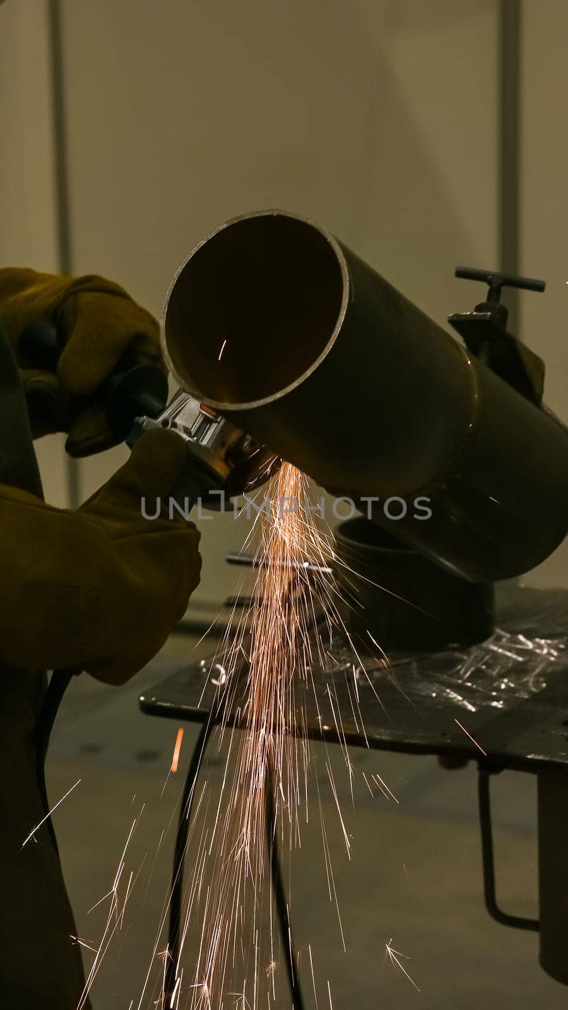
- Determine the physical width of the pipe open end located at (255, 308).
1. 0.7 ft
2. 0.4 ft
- 1. 0.7 ft
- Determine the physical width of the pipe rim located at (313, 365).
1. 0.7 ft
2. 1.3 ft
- 1. 0.7 ft
